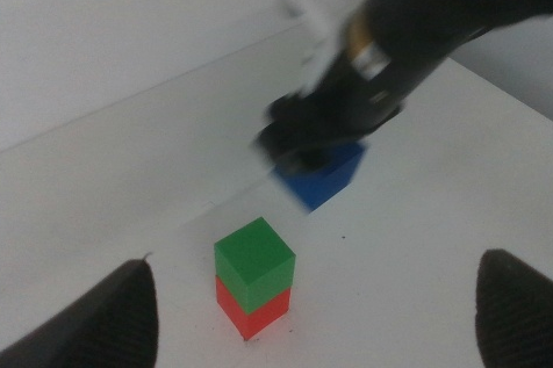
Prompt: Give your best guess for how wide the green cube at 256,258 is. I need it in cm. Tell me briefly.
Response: About 6.3 cm.

